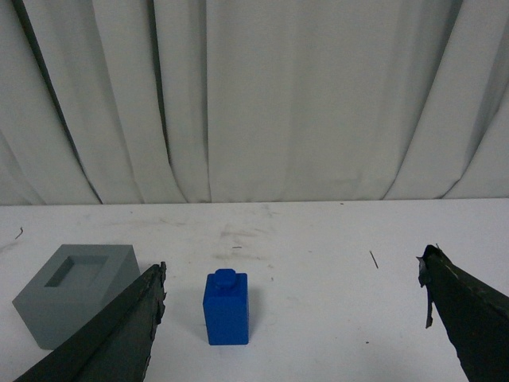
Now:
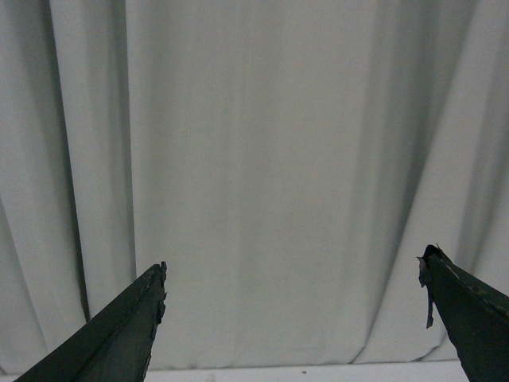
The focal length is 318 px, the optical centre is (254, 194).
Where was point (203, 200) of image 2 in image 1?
[267, 27]
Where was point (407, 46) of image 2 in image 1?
out of view
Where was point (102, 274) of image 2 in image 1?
[180, 102]
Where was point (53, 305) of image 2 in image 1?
[141, 133]
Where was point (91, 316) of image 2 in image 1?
[170, 145]
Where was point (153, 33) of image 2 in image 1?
out of view
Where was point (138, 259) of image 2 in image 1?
[211, 87]
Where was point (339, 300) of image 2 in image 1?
[377, 133]
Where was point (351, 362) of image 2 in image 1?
[381, 198]
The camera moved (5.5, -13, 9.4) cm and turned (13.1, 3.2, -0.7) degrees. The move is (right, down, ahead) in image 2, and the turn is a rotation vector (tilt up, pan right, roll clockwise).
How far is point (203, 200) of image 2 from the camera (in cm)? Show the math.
Match in image 1: (267, 27)
Lens distortion: small
Corrected for the turn = (267, 27) rotated by (-13.1, -3.2, 0.7) degrees = (250, 111)
Shift in y = 111 - 200 = -89 px
Pixels from centre = 111 - 194 = -83 px
Depth = (focal length * move down - pixels from centre * move ahead) / shift = (318 * (-13) - (-83) * 9.4) / (-89) = (-4134 - (-780.2)) / (-89) = -3353.8 / (-89) = 37.7 cm
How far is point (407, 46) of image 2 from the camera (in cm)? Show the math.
Match in image 1: out of view, so can't triangulate
Depth ~ 32.2 cm
